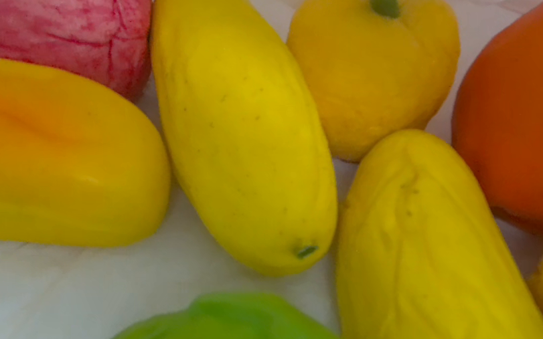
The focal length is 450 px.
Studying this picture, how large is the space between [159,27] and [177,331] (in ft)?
0.367

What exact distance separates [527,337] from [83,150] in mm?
123

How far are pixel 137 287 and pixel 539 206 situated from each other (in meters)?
0.129

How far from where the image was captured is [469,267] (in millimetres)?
115

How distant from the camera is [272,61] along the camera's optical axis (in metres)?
0.140

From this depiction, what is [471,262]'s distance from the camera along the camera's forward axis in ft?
0.382

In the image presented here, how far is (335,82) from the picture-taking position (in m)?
0.153

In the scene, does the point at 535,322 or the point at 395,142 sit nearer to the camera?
the point at 535,322

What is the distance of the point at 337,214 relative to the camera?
0.471ft

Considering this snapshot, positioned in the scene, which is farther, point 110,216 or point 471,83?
point 471,83

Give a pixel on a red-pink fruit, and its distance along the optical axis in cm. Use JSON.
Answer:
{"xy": [69, 9], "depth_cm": 14.7}

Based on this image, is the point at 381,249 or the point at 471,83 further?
the point at 471,83

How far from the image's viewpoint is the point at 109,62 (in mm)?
159

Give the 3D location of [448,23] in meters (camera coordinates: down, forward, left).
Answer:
(-0.046, 0.165, -0.058)

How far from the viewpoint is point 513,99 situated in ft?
0.509

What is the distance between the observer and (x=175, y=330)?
0.077m

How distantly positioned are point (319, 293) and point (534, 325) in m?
0.059

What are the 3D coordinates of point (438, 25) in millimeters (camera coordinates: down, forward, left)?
(-44, 162, -54)
